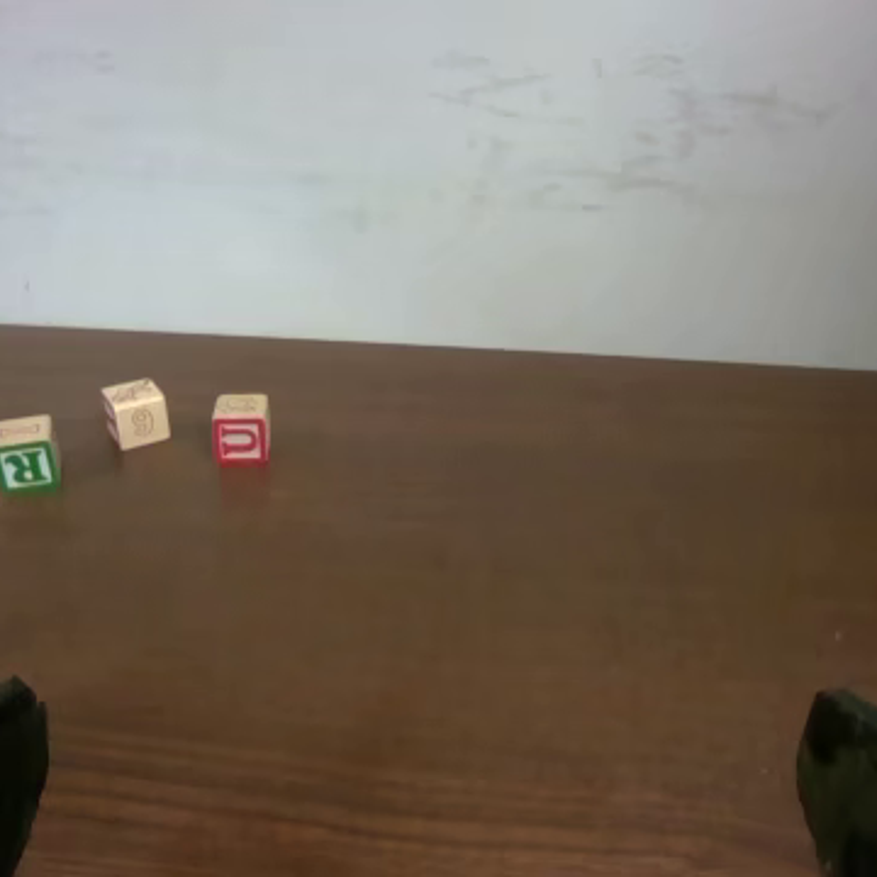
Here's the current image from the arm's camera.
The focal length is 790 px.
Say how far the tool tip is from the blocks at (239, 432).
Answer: 38.0 cm.
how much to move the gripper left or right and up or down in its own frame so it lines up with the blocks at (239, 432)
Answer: Left by 10.6 cm, down by 11.8 cm.
